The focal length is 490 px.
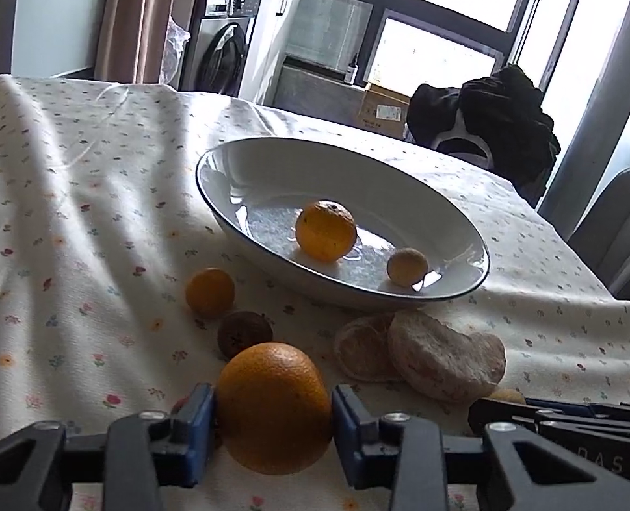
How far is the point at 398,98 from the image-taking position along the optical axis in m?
2.506

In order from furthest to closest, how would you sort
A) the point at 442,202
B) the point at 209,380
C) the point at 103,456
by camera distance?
the point at 442,202 > the point at 209,380 > the point at 103,456

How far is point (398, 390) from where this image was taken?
240 mm

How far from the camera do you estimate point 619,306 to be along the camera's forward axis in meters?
0.389

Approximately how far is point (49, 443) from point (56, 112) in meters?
0.433

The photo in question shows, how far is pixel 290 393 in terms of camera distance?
126 mm

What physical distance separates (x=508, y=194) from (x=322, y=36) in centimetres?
252.6

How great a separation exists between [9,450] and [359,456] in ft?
0.237

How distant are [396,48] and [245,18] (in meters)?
1.153

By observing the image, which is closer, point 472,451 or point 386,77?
point 472,451

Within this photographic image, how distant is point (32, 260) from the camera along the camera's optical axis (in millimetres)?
232

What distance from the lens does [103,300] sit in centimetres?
22.5

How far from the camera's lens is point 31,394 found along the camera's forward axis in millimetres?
168

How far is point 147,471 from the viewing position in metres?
0.073

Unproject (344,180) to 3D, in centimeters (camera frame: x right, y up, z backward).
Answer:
(2.5, 6.1, -39.3)

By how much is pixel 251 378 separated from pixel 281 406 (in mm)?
11

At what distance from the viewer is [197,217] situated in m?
0.309

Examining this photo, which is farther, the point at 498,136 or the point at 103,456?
the point at 498,136

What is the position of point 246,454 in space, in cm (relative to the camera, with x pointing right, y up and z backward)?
(-1.8, -5.5, -12.4)

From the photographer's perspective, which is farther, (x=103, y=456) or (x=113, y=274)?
(x=113, y=274)

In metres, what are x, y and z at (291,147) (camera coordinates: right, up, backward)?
(-0.018, 0.089, -0.388)

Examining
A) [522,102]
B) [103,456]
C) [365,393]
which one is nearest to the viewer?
[103,456]

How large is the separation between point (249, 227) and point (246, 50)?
1997 millimetres
